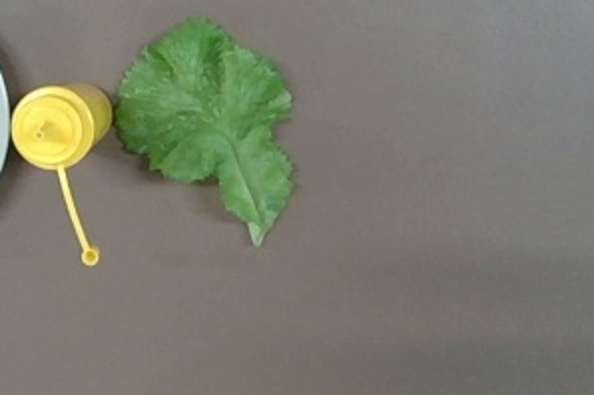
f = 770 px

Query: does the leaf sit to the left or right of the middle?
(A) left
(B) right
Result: (A)
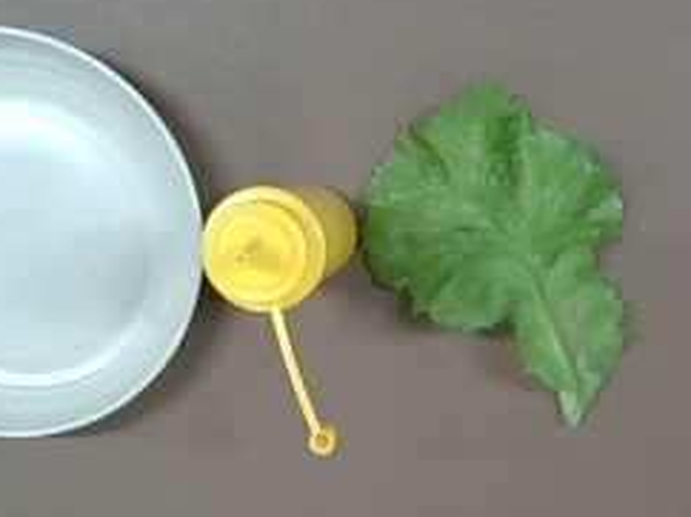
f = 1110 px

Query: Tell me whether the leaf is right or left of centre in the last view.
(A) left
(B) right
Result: (B)
